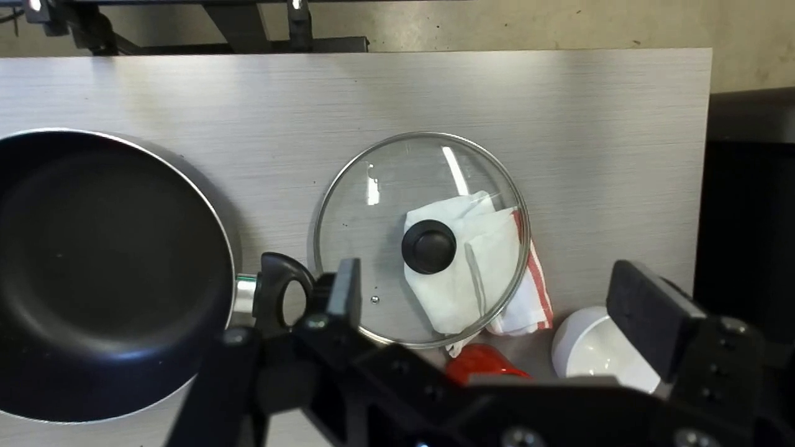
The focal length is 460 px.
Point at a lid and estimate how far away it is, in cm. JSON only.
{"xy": [372, 230], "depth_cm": 51.8}
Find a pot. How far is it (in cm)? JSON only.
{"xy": [112, 249], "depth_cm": 46.8}
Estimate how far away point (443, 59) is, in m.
0.50
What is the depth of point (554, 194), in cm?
55.5
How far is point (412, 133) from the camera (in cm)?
50.4
